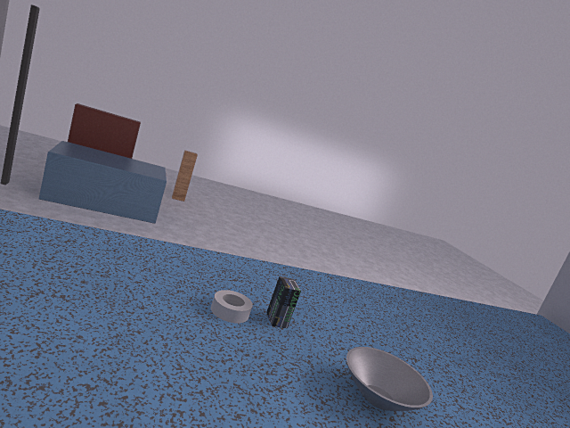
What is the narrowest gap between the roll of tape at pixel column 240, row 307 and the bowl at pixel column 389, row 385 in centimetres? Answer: 14.4 cm
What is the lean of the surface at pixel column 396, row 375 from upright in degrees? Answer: 44°
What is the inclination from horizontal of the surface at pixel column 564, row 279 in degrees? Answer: 90°
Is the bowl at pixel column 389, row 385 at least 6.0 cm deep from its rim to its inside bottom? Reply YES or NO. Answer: NO
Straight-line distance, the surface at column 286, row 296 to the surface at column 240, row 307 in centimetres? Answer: 6.4 cm
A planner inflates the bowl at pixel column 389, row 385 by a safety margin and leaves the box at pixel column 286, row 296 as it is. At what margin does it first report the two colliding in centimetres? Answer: 9.9 cm
